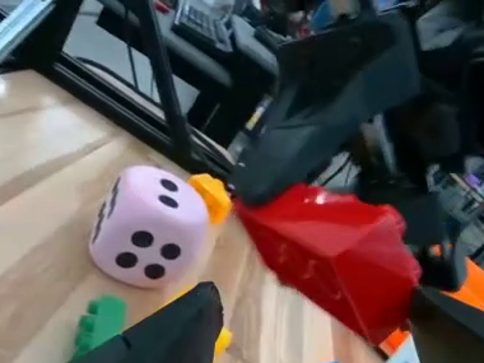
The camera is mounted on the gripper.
Reading the photo right to left like a line of Arabic text, do you come to the red block at [325, 236] after or before the photo's centre?
Answer:
Before.
Suppose someone at the camera is told the red block at [325, 236] is leftward of the green block at [102, 322]. Were they told the truth?
Answer:
No.
If the green block at [102, 322] should be pushed toward the small yellow block at [209, 186], do the fingers go on its left or right side in the camera image?
Answer:
Left.
Considering only the green block at [102, 322] and the red block at [325, 236], is the red block at [325, 236] in the foreground or the background?
Answer:
The foreground.
